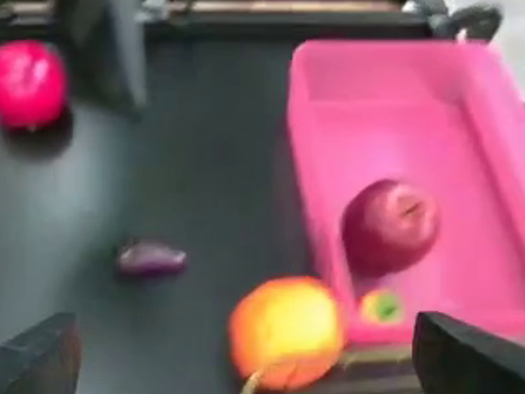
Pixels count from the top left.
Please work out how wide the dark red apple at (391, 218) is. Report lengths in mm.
Roughly 65 mm.
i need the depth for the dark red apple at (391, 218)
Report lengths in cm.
Roughly 37 cm.
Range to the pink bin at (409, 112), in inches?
Roughly 20 in.
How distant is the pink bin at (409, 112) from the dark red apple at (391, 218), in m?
Roughly 0.19 m.
